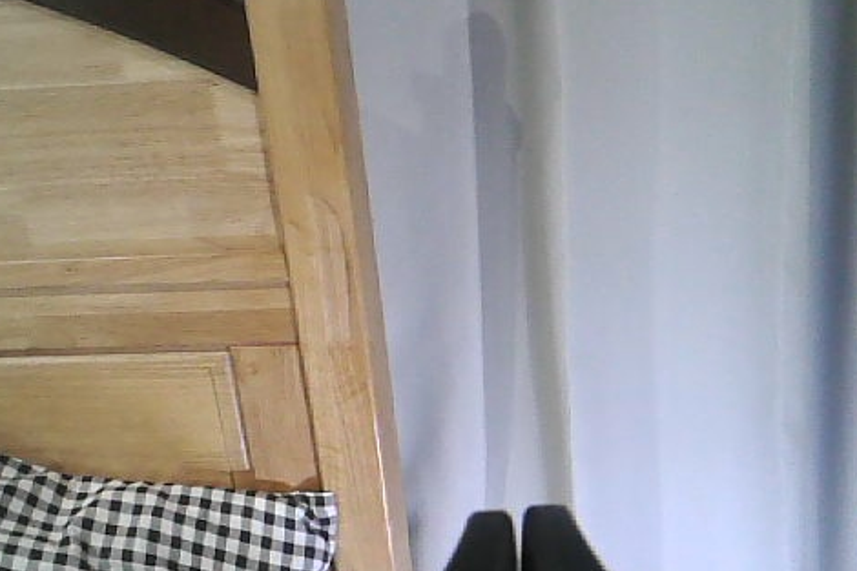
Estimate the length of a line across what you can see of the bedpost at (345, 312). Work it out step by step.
Actual span: about 7.1 cm
Opposite edges: (296, 319), (379, 308)
Apparent span = sqrt((379 - 296)^2 + (319 - 308)^2) = 84 px
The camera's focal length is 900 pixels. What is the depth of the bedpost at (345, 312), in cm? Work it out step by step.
Depth = focal length * actual span / apparent span = 900 * 7.1 / 84 = 76.1 cm
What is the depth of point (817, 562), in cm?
102.2
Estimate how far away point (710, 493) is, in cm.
89.4
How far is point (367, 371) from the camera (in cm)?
77.6
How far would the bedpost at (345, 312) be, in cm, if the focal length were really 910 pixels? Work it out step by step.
Depth = focal length * actual span / apparent span = 910 * 7.1 / 84 = 76.9 cm
